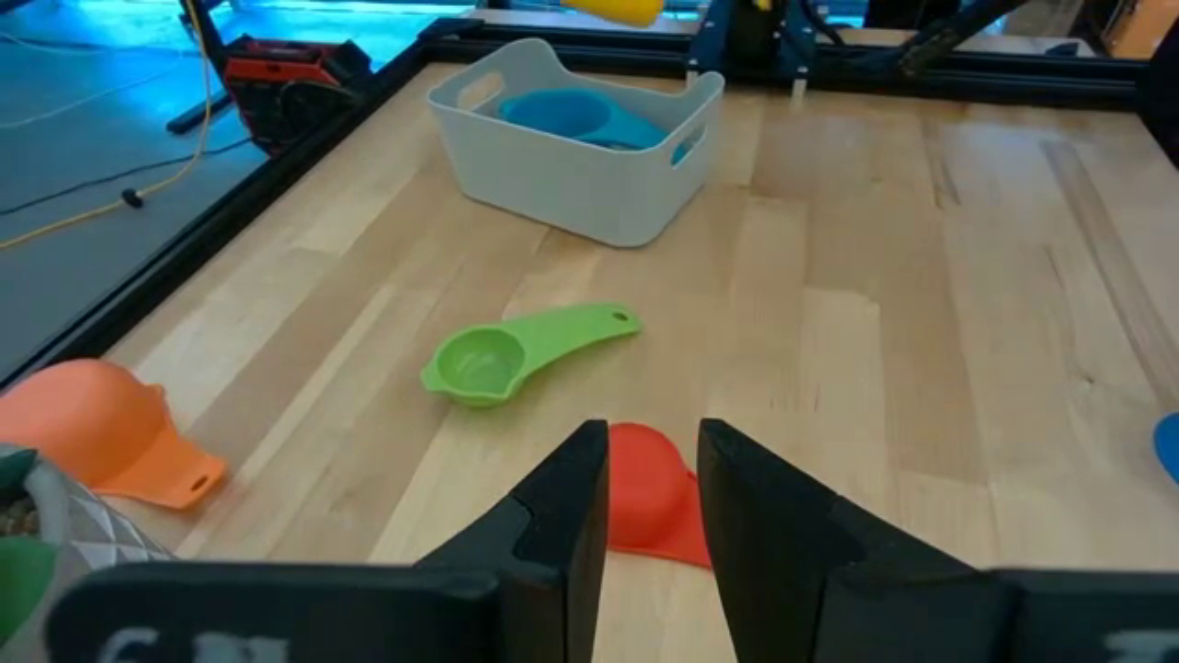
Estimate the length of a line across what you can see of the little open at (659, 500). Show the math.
Physical span ≈ 5.7 cm
Endpoints: (659, 557), (661, 434)
Span in the image = √((661 − 659)² + (557 − 434)²) = 123 px
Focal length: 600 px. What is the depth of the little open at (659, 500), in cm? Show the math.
Depth = focal length × physical span ÷ span in the image = 600 × 5.7 ÷ 123 = 27.8 cm
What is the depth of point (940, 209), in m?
0.449
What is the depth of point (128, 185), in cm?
216.4
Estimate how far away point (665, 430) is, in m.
0.323
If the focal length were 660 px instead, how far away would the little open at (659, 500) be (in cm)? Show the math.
Depth = focal length × physical span ÷ span in the image = 660 × 5.7 ÷ 123 = 30.6 cm
